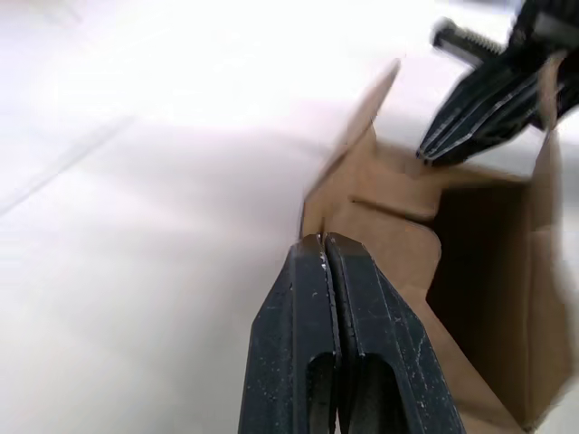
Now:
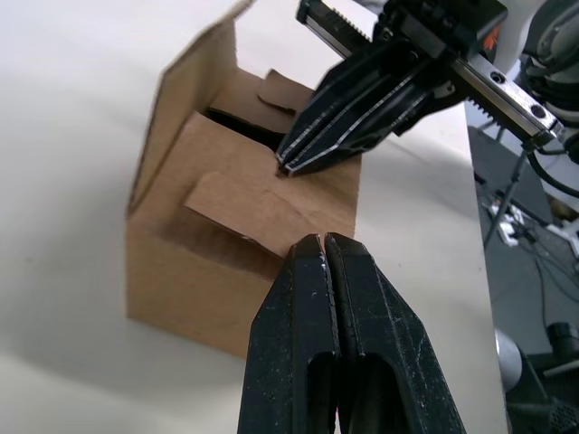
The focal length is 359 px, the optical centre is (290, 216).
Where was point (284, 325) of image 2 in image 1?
on the gripper
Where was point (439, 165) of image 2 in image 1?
out of view
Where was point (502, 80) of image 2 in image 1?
out of view
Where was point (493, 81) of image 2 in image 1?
out of view
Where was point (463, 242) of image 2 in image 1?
out of view
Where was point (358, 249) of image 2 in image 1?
on the gripper
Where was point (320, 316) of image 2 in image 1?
on the gripper
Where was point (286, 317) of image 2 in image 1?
on the gripper
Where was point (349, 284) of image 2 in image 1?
on the gripper
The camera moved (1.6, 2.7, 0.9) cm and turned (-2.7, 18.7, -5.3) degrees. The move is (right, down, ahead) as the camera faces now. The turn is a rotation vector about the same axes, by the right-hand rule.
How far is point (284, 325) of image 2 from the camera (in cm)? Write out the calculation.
Match in image 1: it moves with the camera, so can't triangulate
Depth by eye: about 6.3 cm
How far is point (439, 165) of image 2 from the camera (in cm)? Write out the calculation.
Match in image 1: out of view, so can't triangulate
Depth by eye: about 32.8 cm
